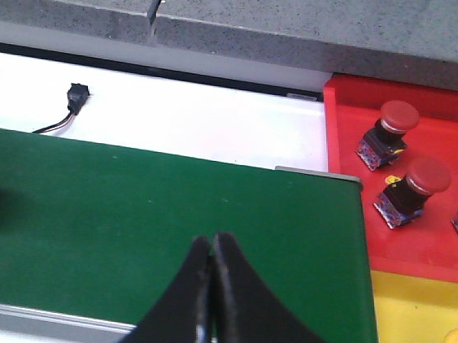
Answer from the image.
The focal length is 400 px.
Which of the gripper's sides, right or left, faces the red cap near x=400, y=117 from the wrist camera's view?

right

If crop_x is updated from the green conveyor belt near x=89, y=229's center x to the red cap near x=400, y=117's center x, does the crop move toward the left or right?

right

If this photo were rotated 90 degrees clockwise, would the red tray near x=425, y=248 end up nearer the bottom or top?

bottom

